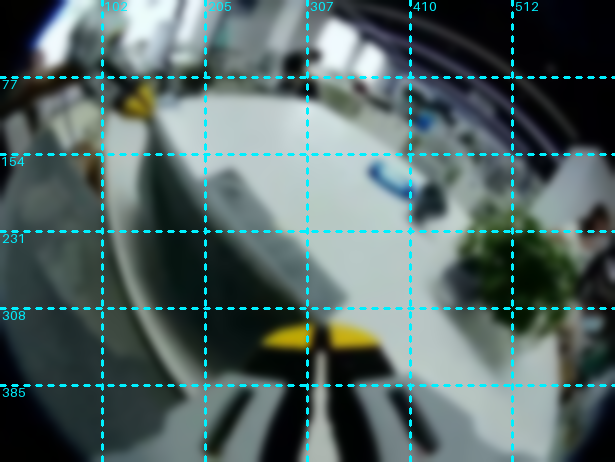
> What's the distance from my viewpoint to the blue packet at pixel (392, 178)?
2.2 feet
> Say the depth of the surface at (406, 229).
1.8 feet
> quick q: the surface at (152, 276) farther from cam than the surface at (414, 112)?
no
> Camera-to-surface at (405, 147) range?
8.1 feet
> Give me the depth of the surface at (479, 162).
14.3 feet
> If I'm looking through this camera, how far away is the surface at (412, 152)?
8.4 feet
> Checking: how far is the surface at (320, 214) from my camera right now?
1.5 feet
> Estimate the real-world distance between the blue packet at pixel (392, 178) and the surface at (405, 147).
7.4 feet
